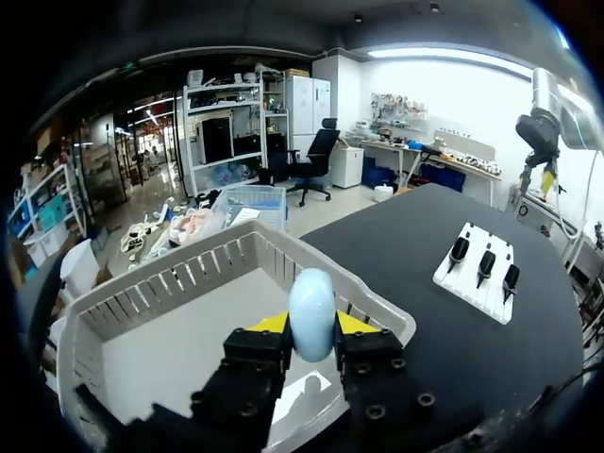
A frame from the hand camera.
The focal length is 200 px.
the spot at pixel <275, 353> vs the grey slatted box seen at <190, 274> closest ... the spot at pixel <275, 353>
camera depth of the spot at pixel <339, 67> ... 2.66 metres
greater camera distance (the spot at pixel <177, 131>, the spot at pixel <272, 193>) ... the spot at pixel <177, 131>
